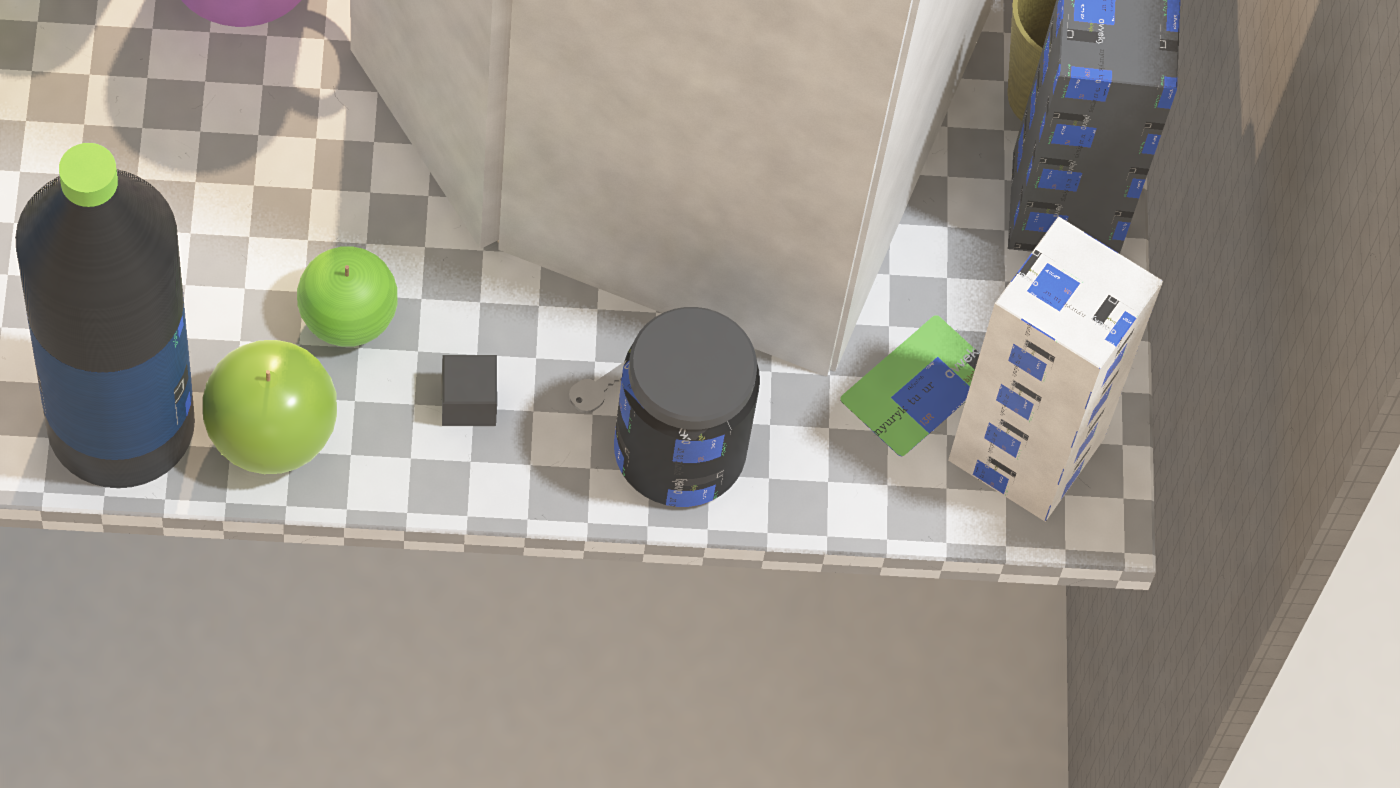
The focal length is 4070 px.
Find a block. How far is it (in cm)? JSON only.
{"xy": [469, 390], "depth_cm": 242.1}
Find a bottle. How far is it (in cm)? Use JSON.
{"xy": [107, 321], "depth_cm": 221.9}
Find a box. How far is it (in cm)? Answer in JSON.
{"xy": [1053, 367], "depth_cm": 229.0}
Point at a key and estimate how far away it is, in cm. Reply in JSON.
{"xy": [593, 390], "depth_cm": 245.9}
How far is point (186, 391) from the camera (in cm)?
237.0
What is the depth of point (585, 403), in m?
2.455
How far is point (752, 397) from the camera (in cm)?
235.5
